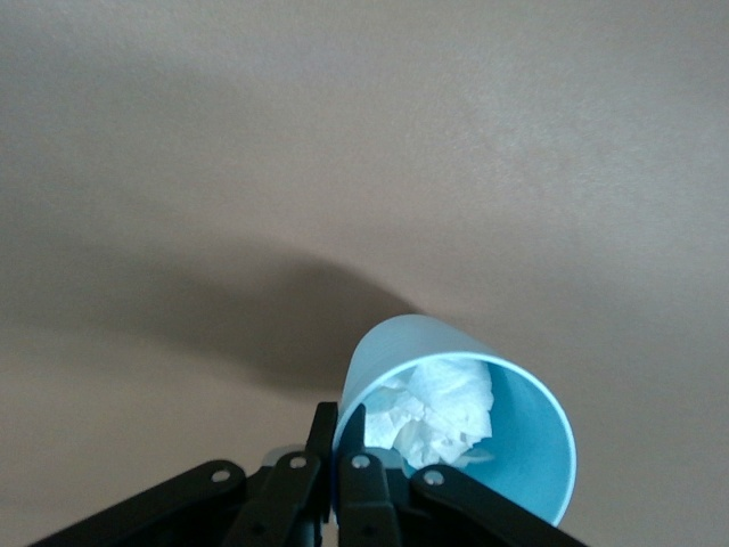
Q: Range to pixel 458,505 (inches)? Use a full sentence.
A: In camera coordinates, pixel 458,505 has a depth of 3.9 inches.
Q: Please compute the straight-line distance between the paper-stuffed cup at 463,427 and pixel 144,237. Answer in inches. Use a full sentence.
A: Measured point to point, the paper-stuffed cup at 463,427 and pixel 144,237 are 6.3 inches apart.
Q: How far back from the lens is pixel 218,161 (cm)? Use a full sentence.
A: The range from the camera to pixel 218,161 is 18.8 centimeters.
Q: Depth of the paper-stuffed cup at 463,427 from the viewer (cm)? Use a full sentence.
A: The camera is separated from the paper-stuffed cup at 463,427 by 17.6 centimeters.
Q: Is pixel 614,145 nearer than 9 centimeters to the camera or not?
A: no
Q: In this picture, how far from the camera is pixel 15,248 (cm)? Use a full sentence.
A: The camera is separated from pixel 15,248 by 19.4 centimeters.
